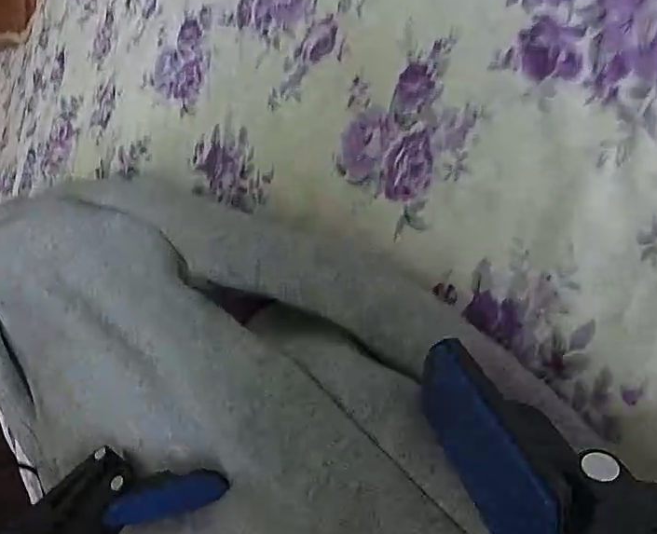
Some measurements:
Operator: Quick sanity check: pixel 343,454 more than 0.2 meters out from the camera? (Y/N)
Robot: N
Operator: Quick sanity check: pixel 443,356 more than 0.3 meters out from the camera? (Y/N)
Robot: N
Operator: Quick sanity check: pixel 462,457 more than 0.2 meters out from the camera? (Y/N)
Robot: N
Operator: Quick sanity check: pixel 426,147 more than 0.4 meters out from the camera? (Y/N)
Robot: N
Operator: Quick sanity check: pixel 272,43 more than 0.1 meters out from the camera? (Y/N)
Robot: Y
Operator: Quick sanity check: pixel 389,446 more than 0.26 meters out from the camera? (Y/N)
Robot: N
